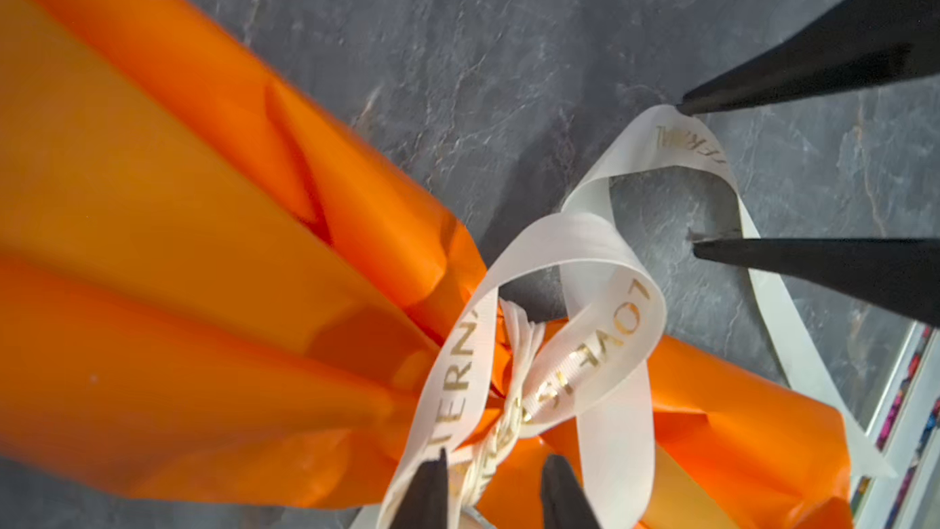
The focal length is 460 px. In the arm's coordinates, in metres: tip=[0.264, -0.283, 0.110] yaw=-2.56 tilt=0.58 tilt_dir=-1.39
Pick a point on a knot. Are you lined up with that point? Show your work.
Knot: pixel (497, 445)
Where the gripper would land: (452, 437)
Error right in the image ≈ 0.014 m
Error up in the image ≈ -0.006 m
Image right, in the arm's axes = (cos(yaw), sin(yaw)) = (cos(-2.56), sin(-2.56)) = (-0.836, -0.549)
Image up, in the arm's axes = (-sin(yaw), cos(yaw)) = (0.549, -0.836)
Move = error right * image right + error up * image up = 0.014 * (-0.836, -0.549) + (-0.006) * (0.549, -0.836) = (-0.015, -0.003) m
Goal = tip + move = (0.264, -0.283) + (-0.015, -0.003) = (0.249, -0.286) m
Distance to move = sqrt((-0.015)^2 + (-0.003)^2) = 0.015 m
Lined up (within 0.02 m)? 0.015 < 0.02, so yes
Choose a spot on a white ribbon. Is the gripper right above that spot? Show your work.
White ribbon: pixel (582, 377)
Where the gripper would land: (452, 437)
Error right in the image ≈ 0.041 m
Error up in the image ≈ 0.011 m
Image right, in the arm's axes = (cos(yaw), sin(yaw)) = (cos(-2.56), sin(-2.56)) = (-0.836, -0.549)
Image up, in the arm's axes = (-sin(yaw), cos(yaw)) = (0.549, -0.836)
Move = error right * image right + error up * image up = 0.041 * (-0.836, -0.549) + 0.011 * (0.549, -0.836) = (-0.028, -0.032) m
Goal = tip + move = (0.264, -0.283) + (-0.028, -0.032) = (0.236, -0.315) m
Distance to move = sqrt((-0.028)^2 + (-0.032)^2) = 0.043 m
Lined up (within 0.02 m)? 0.043 >= 0.02, so no
